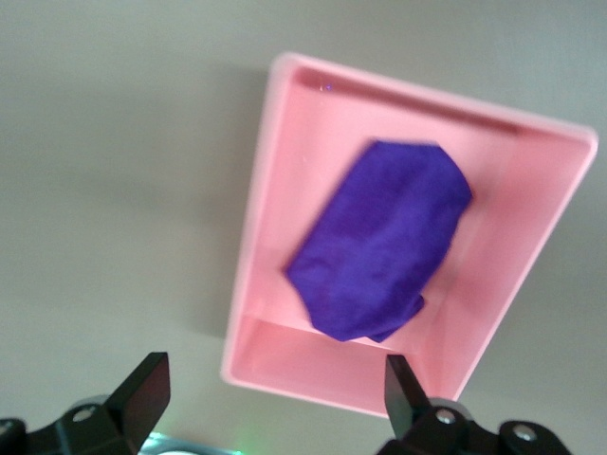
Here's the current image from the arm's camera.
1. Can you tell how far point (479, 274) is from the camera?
approximately 0.383 m
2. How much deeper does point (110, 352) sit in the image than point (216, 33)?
approximately 0.170 m
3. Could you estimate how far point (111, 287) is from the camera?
approximately 0.471 m
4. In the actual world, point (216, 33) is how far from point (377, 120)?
approximately 0.176 m
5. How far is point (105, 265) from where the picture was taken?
approximately 0.458 m
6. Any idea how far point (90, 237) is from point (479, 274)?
approximately 0.449 m
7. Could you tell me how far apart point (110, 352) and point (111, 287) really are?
approximately 0.111 m
